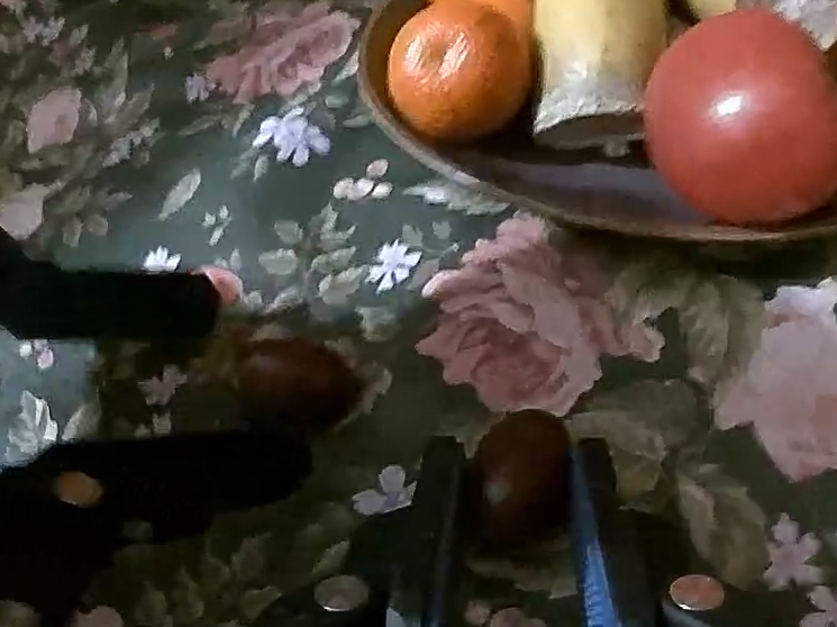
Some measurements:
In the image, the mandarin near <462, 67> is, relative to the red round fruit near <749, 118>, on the left.
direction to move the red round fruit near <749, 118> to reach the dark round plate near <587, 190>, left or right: left
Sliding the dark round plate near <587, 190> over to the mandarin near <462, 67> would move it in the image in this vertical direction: up.
